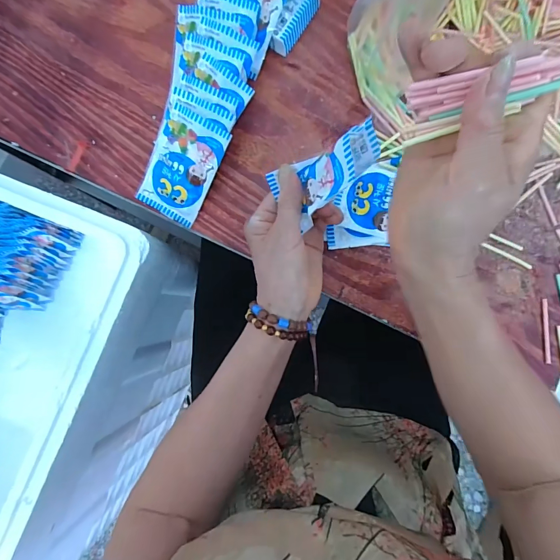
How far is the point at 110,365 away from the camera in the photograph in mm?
387

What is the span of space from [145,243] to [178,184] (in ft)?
0.228

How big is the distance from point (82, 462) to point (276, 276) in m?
0.340

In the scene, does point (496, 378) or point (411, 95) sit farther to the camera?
point (496, 378)

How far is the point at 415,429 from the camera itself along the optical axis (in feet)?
1.384

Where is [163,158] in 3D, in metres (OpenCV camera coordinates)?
(-0.119, -0.124, 0.363)

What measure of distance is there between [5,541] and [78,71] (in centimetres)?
48.9

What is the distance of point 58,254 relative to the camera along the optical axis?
54.4 centimetres

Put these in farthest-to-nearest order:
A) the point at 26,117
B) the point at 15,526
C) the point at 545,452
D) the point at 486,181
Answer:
the point at 26,117
the point at 15,526
the point at 545,452
the point at 486,181

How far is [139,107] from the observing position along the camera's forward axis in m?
0.391

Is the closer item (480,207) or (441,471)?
(480,207)

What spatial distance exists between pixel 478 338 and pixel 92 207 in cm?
37.8

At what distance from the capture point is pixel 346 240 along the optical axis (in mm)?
362

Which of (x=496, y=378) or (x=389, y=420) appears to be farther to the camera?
(x=389, y=420)

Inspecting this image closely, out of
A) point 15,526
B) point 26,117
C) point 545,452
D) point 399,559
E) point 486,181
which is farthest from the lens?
point 26,117

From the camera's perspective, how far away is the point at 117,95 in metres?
0.393

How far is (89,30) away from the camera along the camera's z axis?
39.8cm

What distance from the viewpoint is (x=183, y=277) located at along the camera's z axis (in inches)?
19.73

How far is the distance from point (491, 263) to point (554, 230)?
7.2 centimetres

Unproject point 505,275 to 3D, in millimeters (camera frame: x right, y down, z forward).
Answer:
(229, -5, 362)

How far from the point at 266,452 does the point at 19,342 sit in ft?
1.553

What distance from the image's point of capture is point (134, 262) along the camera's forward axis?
36.5 centimetres

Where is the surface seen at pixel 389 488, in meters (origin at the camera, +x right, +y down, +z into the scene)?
(0.106, 0.203, 0.345)
